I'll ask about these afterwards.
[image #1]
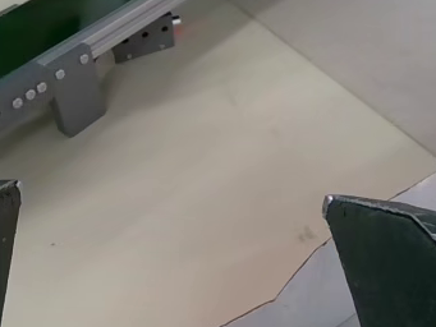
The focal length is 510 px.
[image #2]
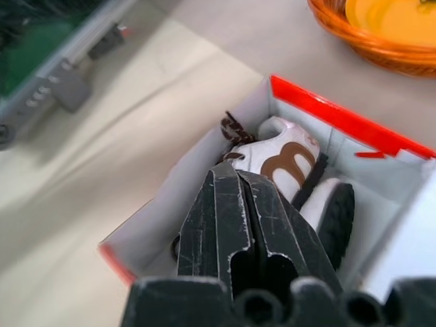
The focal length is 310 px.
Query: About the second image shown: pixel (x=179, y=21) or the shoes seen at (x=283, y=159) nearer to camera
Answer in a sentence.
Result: Of the shoes seen at (x=283, y=159) and pixel (x=179, y=21), the one nearer the lens is the shoes seen at (x=283, y=159).
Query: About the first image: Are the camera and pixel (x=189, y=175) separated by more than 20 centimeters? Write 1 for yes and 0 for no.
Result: 1
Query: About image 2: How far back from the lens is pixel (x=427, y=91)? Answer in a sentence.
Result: The range from the camera to pixel (x=427, y=91) is 32.8 centimeters.
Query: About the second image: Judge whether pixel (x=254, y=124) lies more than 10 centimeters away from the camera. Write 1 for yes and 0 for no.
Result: 1
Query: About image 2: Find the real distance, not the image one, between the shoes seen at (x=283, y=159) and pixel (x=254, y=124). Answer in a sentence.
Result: The 3D distance between the shoes seen at (x=283, y=159) and pixel (x=254, y=124) comes to 5.3 centimeters.
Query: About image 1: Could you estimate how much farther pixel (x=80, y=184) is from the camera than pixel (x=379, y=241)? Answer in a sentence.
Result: The depth gap between pixel (x=379, y=241) and the farther pixel (x=80, y=184) is 25.7 centimeters.
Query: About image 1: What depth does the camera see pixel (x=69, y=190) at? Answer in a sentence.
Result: By my estimate, pixel (x=69, y=190) is 34.3 centimeters from the camera.
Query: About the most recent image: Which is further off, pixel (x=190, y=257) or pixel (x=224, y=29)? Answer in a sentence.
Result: Given pixel (x=190, y=257) and pixel (x=224, y=29), the farther one from the lens is pixel (x=224, y=29).
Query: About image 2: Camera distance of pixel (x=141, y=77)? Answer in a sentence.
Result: The distance between the camera and pixel (x=141, y=77) comes out to 41.9 centimeters.
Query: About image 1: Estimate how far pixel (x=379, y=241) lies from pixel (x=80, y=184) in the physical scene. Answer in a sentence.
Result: Measured in 3D, the distance from pixel (x=80, y=184) to pixel (x=379, y=241) is 28.5 centimeters.
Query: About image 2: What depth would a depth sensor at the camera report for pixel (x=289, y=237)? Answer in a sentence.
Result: Relative to the camera, pixel (x=289, y=237) sits at a depth of 6.4 centimeters.
